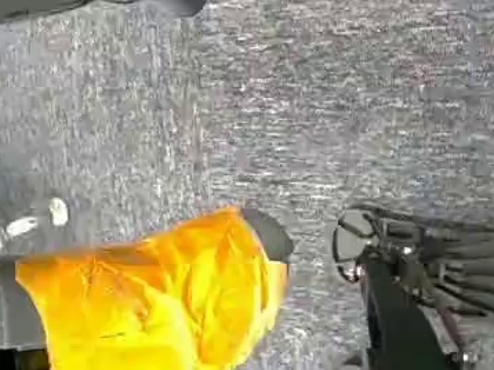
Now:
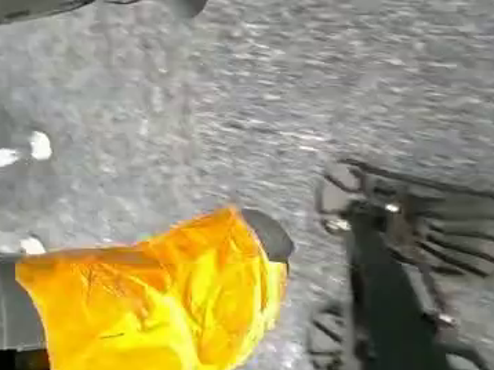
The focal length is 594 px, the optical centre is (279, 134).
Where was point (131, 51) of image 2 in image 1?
[143, 113]
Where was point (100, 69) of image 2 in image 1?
[113, 132]
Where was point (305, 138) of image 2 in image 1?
[317, 187]
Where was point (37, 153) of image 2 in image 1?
[56, 219]
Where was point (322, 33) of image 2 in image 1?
[326, 82]
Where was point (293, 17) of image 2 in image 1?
[296, 68]
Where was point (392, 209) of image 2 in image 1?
[407, 251]
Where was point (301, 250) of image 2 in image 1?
[320, 299]
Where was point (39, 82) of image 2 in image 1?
[55, 149]
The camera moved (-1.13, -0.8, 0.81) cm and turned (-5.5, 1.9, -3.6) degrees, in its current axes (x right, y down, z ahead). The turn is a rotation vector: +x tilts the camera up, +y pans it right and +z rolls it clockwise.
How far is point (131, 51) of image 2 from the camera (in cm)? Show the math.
In image 1: (143, 113)
Lens distortion: small
Without the rotation = (143, 113) rotated by (5.5, -1.9, 3.6) degrees = (124, 46)
Disparity in x = 124 - 131 = -7 px, too small to triangulate
Estimated depth ≈ 78.0 cm
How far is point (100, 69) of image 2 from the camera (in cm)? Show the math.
In image 1: (113, 132)
Lens distortion: small
Without the rotation = (113, 132) rotated by (5.5, -1.9, 3.6) degrees = (93, 63)
Disparity in x = 93 - 100 = -7 px, too small to triangulate
Estimated depth ≈ 81.3 cm
